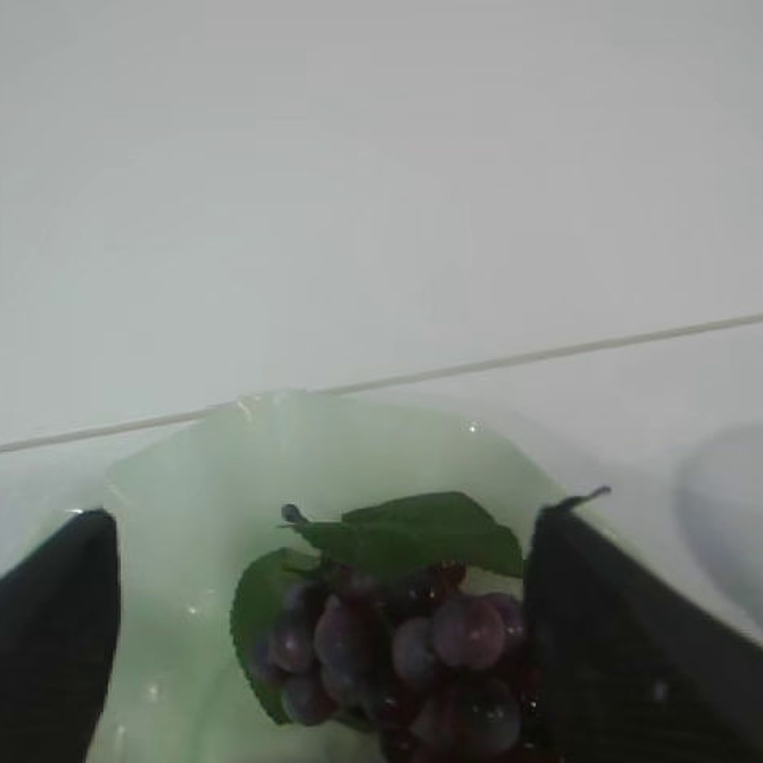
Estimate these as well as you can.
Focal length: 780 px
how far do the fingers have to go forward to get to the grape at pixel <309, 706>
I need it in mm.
I'd say 81 millimetres.
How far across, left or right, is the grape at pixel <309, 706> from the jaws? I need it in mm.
Approximately 2 millimetres to the left.
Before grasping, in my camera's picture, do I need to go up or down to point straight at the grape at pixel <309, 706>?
Down, in the image.
